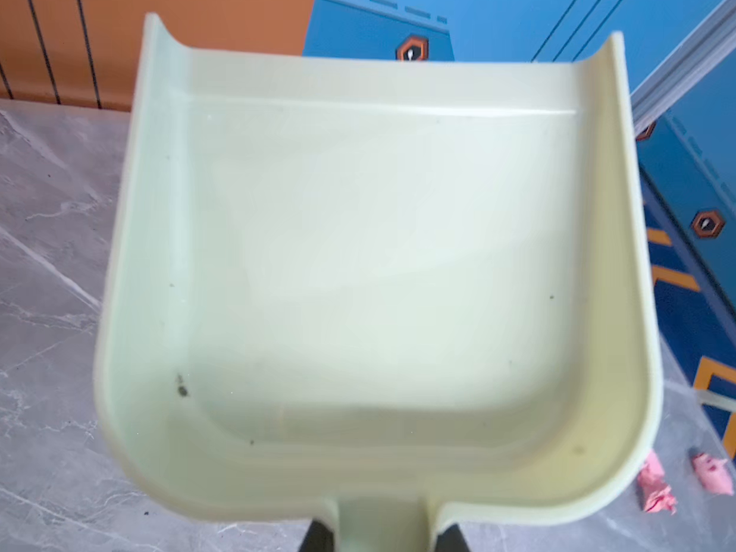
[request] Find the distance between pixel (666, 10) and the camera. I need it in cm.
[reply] 55.8 cm
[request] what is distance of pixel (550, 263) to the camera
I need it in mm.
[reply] 110 mm
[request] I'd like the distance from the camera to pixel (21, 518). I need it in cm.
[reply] 26.2 cm
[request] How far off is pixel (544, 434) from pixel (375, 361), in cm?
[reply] 4.8 cm
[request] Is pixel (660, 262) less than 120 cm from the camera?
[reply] yes
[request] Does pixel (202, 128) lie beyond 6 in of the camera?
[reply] no
